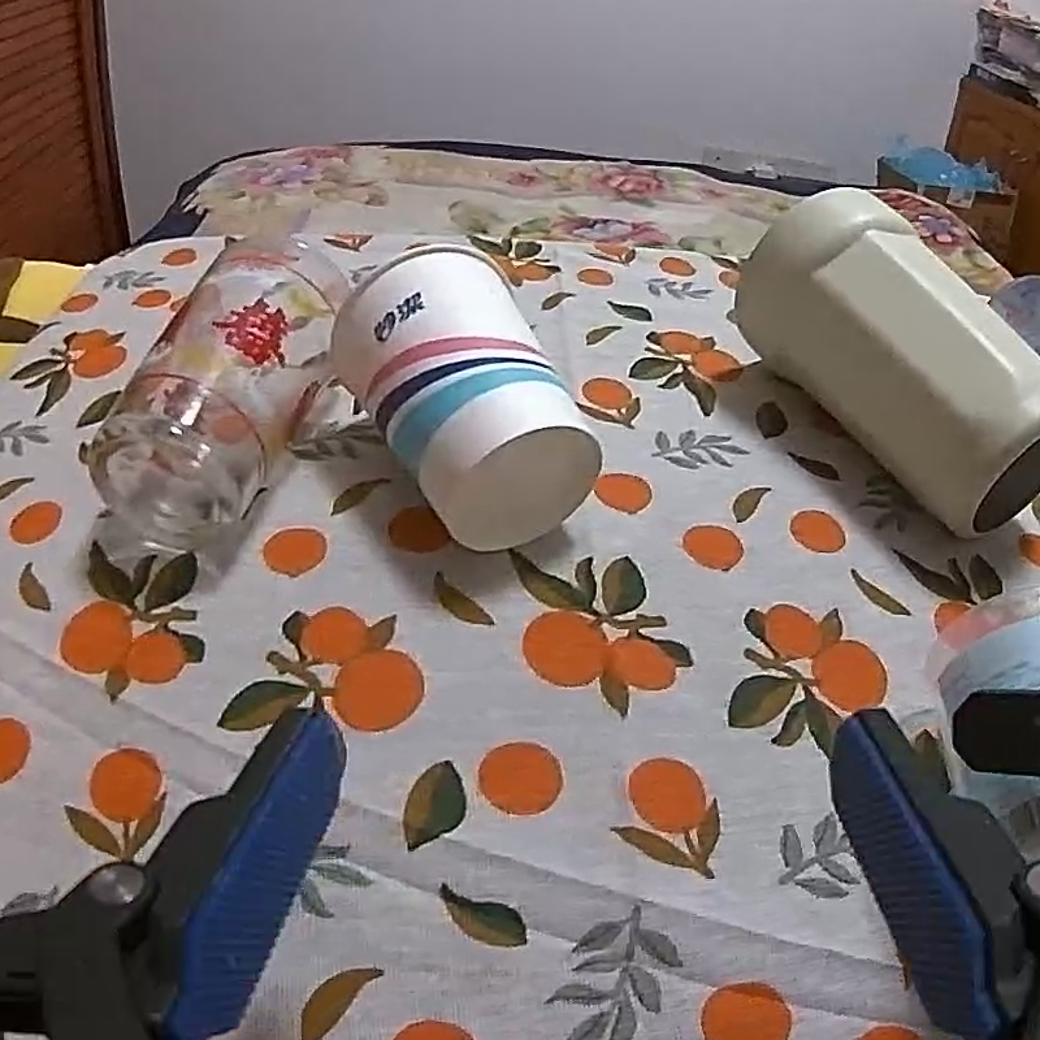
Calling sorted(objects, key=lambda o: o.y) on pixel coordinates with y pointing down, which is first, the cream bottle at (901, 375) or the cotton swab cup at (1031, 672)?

the cream bottle

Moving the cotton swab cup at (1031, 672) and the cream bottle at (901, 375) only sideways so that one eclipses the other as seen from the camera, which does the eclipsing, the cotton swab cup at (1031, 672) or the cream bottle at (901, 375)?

the cotton swab cup

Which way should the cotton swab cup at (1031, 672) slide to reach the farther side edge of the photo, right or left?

left

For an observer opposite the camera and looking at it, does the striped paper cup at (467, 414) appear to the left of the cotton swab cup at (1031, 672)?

no

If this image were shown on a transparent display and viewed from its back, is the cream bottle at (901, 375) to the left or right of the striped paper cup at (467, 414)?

left

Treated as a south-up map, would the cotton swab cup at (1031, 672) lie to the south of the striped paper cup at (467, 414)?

no

